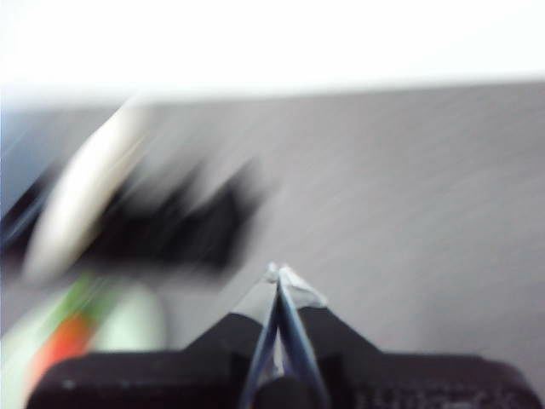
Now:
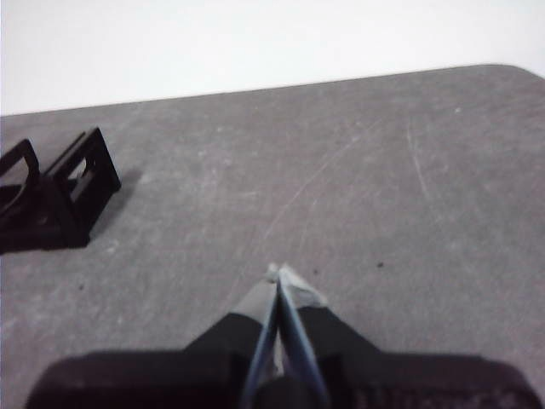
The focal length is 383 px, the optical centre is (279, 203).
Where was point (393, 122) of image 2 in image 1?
[517, 161]
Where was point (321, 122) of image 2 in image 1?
[439, 150]
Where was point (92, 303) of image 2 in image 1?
hidden
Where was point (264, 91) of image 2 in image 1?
[380, 92]
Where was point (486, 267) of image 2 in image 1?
out of view
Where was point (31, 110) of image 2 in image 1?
[166, 97]
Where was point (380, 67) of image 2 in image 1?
[510, 74]
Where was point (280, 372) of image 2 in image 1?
moved
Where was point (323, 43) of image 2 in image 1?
[451, 47]
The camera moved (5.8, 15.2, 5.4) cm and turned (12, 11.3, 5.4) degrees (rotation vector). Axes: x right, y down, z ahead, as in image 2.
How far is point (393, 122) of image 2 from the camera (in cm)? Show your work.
Same point in image 1: (517, 161)
Lens distortion: small
Corrected for the turn = (517, 161) rotated by (-12, -11.3, -5.4) degrees = (421, 225)
Parallax in y = 225 − 122 = 103 px
Pixels from centre = 225 − 203 = 22 px
Depth = (focal length × move down − pixels from centre × move ahead) / parallax = (383 × 15.2 − 22 × 5.4) / 103 = (5821.6 − 118.8) / 103 = 5702.8 / 103 = 55.4 cm
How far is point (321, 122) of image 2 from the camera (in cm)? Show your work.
Same point in image 1: (439, 150)
Lens distortion: small
Corrected for the turn = (439, 150) rotated by (-12, -11.3, -5.4) degrees = (353, 221)
Parallax in y = 221 − 122 = 99 px
Pixels from centre = 221 − 203 = 18 px
Depth = (focal length × move down − pixels from centre × move ahead) / parallax = (383 × 15.2 − 18 × 5.4) / 99 = (5821.6 − 97.2) / 99 = 5724.4 / 99 = 57.8 cm
